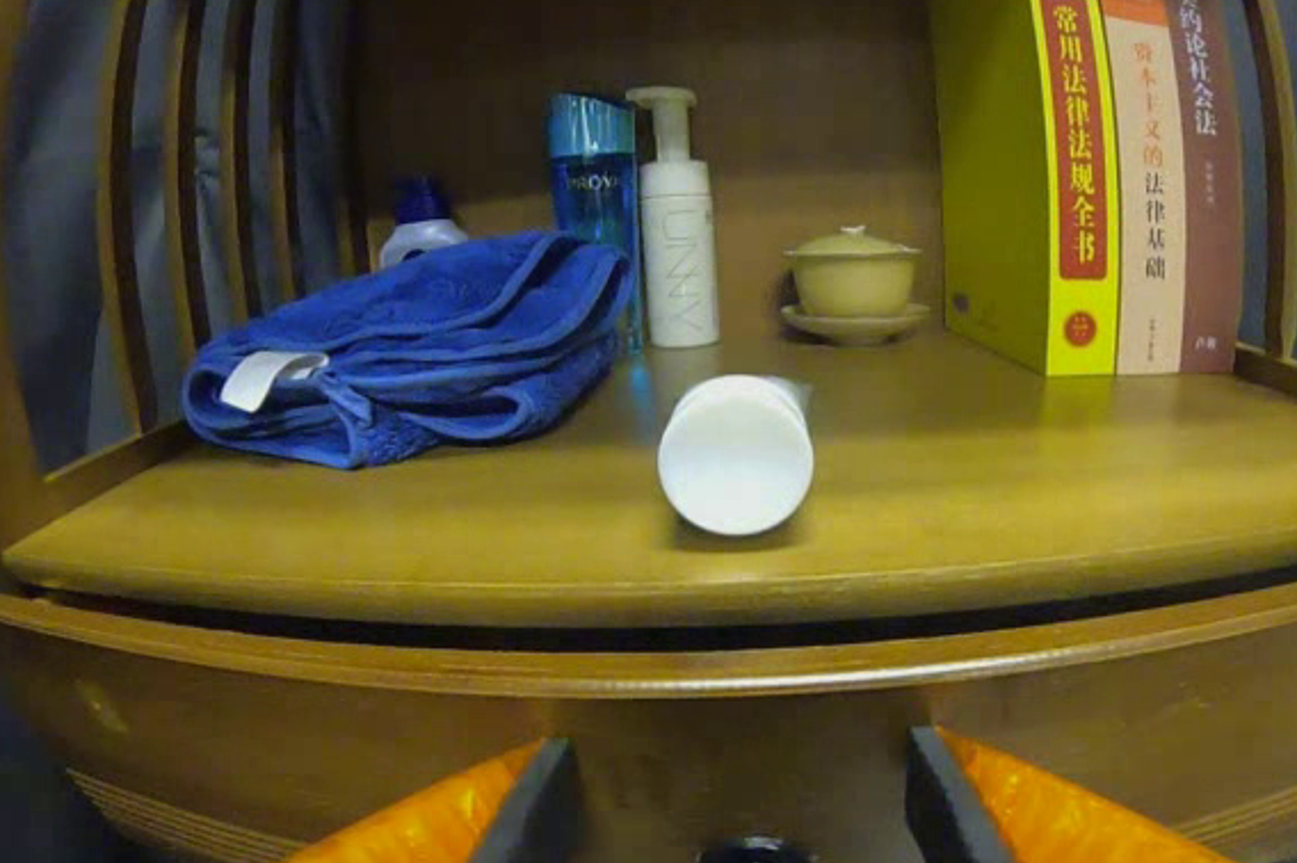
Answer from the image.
Question: Which way, right or left, should the saucer at x=857, y=332 be shifted to be centred horizontally in the image?
Answer: left

Question: In the image, should the blue bottle at x=590, y=186 move up or down to reach the white tube?
Answer: down

Question: Up or down: where is the white tube in the image relative to the drawer at x=750, y=724?
Answer: up

Question: hey, in this photo is the folded blue towel at x=403, y=350 on the left or right side of the saucer at x=857, y=332?
Answer: left

Question: in the image, relative to the folded blue towel at x=403, y=350, is the white tube left or right?
Answer: right

Question: In the robot's view, is the white tube narrower than 2 centimetres? Reply YES or NO.
Answer: NO

Question: For moving the drawer at x=750, y=724 to the saucer at x=857, y=332, state the direction in the image: up or down.
Answer: up

